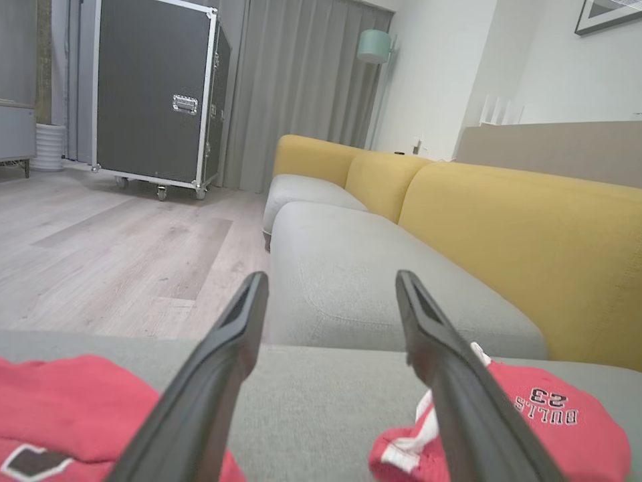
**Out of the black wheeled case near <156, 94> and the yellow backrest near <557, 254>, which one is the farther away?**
The black wheeled case.

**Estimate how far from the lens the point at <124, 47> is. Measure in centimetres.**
Approx. 208.3 centimetres.

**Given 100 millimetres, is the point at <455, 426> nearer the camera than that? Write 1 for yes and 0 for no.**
1

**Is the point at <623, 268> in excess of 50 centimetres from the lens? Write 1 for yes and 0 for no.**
1

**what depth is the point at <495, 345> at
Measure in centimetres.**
Approx. 62.9 centimetres.

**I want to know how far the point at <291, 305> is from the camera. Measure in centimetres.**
Approx. 66.0 centimetres.

